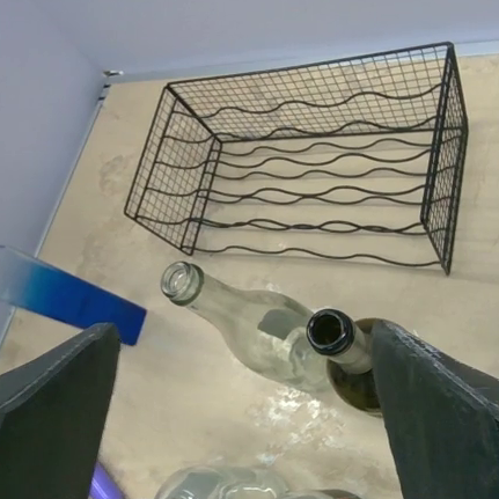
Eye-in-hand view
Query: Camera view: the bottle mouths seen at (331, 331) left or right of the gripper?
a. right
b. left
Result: a
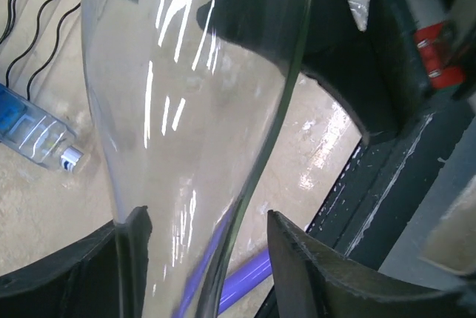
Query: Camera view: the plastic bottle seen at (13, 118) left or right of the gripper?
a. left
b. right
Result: a
